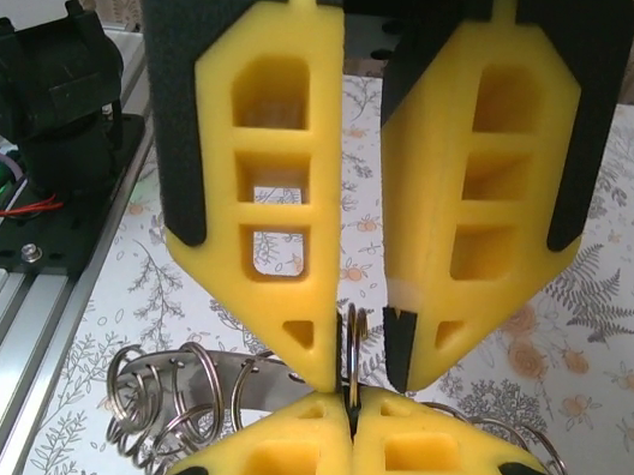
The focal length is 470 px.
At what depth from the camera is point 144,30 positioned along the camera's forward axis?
0.063 meters

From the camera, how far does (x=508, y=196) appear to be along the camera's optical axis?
2.98 inches

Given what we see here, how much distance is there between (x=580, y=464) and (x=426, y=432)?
11.44 inches

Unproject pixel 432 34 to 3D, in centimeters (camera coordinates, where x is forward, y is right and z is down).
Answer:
(7.6, 1.9, -3.4)

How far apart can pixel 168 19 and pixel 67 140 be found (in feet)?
1.140

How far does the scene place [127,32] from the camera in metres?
0.618

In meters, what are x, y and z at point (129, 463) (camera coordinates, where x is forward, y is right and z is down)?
(0.273, -0.107, 0.129)

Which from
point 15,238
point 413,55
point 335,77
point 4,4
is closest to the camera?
point 335,77

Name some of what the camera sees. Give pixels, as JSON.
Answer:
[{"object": "keyring", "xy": [352, 348]}]

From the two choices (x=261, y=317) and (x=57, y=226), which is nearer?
(x=261, y=317)

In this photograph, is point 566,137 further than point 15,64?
No

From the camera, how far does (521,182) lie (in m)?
0.073

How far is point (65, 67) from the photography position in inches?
12.49

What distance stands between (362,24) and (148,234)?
327 millimetres

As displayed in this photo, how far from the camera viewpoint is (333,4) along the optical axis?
0.062 meters

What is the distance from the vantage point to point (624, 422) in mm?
311

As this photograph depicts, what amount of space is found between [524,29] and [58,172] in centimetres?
38.9

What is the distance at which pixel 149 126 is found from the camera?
488mm
